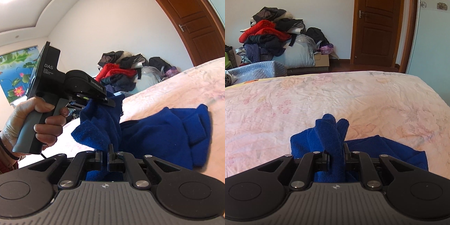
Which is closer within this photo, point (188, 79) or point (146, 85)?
point (188, 79)

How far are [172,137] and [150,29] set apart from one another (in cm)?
238.1

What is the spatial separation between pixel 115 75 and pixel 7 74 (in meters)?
2.15

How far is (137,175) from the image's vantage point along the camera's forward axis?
6.3 cm

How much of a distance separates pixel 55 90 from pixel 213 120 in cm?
30.4

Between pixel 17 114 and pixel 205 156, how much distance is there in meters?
0.30

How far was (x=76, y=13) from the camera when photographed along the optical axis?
2272 mm

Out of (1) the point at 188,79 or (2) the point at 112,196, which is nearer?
(2) the point at 112,196

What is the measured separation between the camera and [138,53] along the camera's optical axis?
222.3 cm

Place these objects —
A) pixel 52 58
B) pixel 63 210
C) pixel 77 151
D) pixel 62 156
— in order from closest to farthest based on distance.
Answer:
pixel 63 210, pixel 62 156, pixel 52 58, pixel 77 151

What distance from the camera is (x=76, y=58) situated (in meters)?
2.83

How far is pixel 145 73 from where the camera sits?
1888mm

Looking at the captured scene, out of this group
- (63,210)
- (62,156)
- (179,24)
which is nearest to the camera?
(63,210)

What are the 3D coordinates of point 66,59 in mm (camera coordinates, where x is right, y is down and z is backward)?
(-1173, -1385, -2976)

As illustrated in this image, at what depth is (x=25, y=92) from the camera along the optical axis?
2143 mm

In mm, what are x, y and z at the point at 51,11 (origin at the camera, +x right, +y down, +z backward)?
(-1350, -2336, -2012)

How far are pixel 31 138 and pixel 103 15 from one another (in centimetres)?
283.0

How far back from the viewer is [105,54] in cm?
205.3

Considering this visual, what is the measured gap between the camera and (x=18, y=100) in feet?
6.56

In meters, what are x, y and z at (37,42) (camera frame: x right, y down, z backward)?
(-1.939, -1.872, -2.577)

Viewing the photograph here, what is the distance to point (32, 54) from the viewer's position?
7.904 feet

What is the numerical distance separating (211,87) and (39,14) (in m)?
3.26

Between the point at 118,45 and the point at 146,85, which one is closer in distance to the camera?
the point at 146,85
